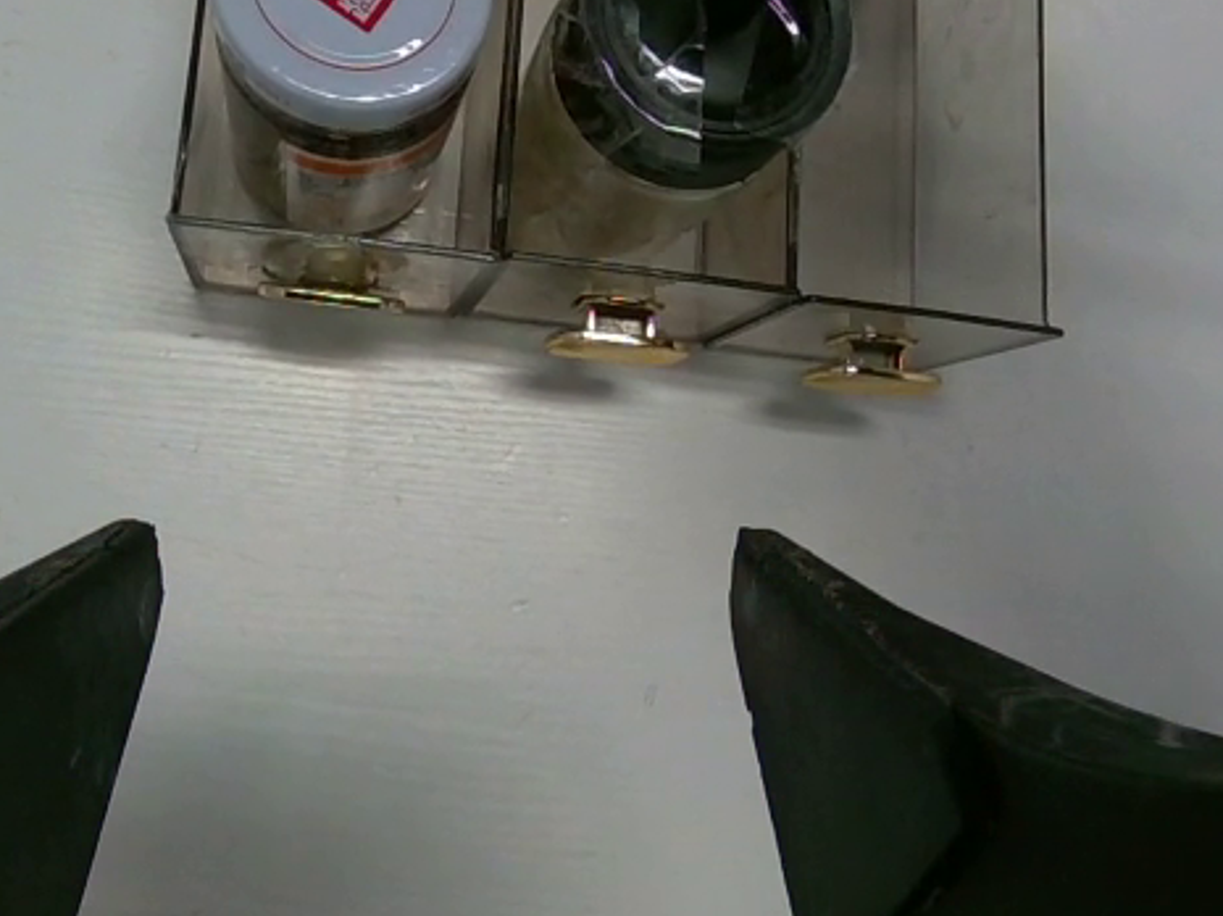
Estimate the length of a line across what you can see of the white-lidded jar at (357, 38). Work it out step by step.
Actual size ≈ 5.6 cm
Endpoints: (216, 38), (482, 38)
Size in pixels = 482 - 216 = 266 px
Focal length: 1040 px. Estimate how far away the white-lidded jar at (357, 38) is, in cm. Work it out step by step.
Distance = focal length * actual size / size in pixels = 1040 * 5.6 / 266 = 21.9 cm
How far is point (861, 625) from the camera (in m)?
0.103
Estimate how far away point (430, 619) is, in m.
0.305
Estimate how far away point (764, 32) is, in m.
0.217
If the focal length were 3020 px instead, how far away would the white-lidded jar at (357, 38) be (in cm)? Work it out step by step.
Distance = focal length * actual size / size in pixels = 3020 * 5.6 / 266 = 63.6 cm
